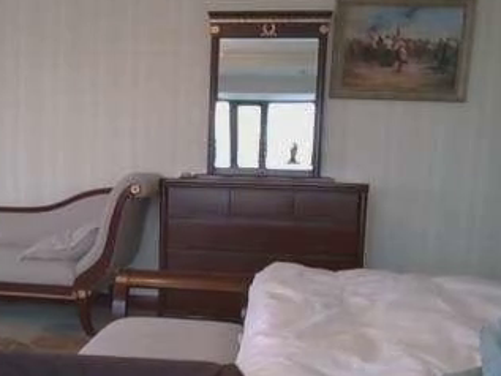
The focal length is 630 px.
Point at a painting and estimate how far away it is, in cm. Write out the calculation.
Pixel: (402, 46)
Edge pixels: (333, 45), (469, 49)
Size in pixels = sqrt((469 - 333)^2 + (49 - 45)^2) = 136 px
True size: about 79.4 cm
Distance from the camera = focal length * true size / size in pixels = 630 * 79.4 / 136 = 367.8 cm
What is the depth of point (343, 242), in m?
3.450
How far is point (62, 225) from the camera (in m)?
3.934
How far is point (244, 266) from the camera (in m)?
3.532
